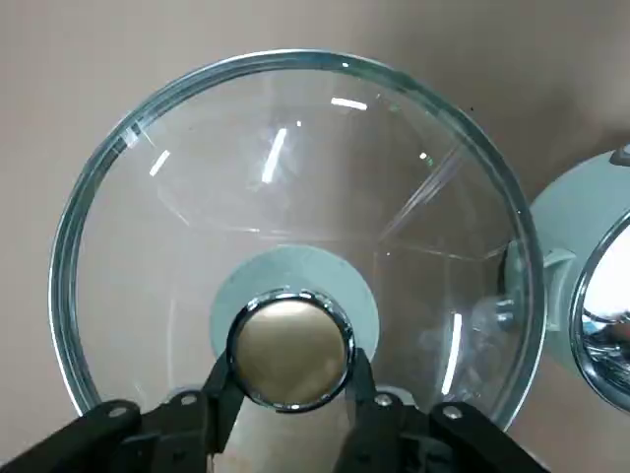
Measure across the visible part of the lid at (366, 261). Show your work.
Real span: about 24.2 cm
Edges: (52, 261), (539, 261)
Span in pixels = 539 - 52 = 487 px
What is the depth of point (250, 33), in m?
0.382
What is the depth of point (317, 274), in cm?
15.1
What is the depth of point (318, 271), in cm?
15.2
